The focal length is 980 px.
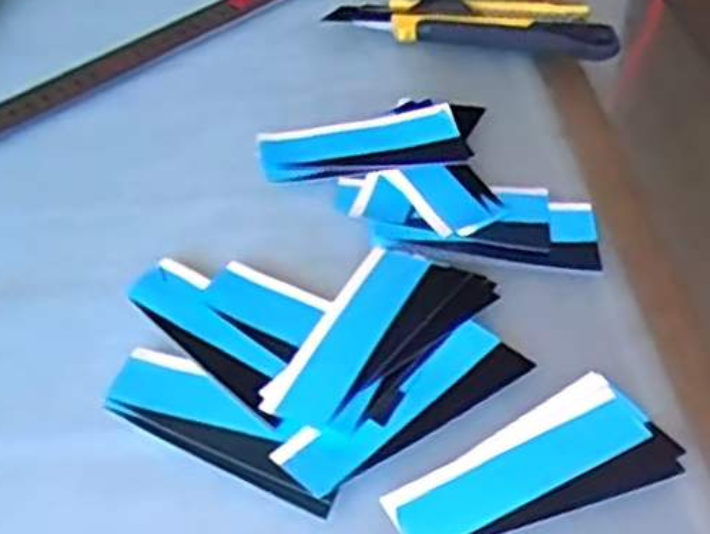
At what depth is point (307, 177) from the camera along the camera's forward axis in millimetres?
477

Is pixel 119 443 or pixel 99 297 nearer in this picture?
pixel 119 443

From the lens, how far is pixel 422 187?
46.3 centimetres

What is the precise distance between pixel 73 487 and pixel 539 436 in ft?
0.573

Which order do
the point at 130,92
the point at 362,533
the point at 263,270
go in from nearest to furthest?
the point at 362,533 < the point at 263,270 < the point at 130,92

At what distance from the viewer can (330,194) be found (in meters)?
0.468

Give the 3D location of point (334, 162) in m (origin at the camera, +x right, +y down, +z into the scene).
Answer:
(-0.010, -0.052, 0.483)

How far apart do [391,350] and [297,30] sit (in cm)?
26.0

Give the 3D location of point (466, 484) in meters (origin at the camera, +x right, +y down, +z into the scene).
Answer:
(0.040, 0.078, 0.353)

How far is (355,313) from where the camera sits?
0.409 meters

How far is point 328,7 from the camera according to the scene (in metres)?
0.608

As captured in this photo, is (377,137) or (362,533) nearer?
(362,533)

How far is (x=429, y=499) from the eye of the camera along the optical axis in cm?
35.0

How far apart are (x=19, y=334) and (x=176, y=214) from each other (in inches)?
3.66

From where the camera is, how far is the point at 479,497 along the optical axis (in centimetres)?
34.9

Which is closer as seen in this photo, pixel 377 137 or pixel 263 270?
pixel 263 270

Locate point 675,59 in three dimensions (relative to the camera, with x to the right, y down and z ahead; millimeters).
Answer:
(404, -262, 1211)

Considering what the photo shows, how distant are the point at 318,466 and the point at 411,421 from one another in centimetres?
3.9

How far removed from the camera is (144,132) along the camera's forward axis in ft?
1.689

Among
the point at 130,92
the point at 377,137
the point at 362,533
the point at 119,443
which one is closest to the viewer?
the point at 362,533

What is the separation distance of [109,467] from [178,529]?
4.0 cm

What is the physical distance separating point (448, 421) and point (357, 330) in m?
0.056

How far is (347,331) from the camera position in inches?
15.79
